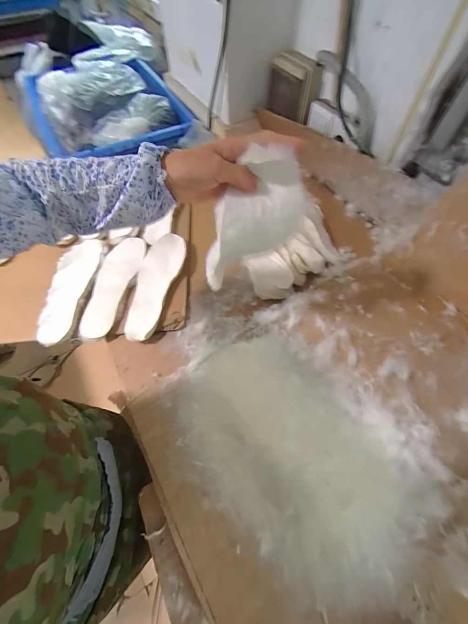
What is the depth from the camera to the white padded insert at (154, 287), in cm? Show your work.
Edges: (175, 234), (129, 341)
Physical span parallel to the image plane ≈ 26.2 cm
Span in the image = √((175 - 129)² + (341 - 234)²) = 116 px
Focal length ≈ 260 px
Distance = focal length × physical span / span in the image = 260 × 26.2 / 116 = 58.7 cm
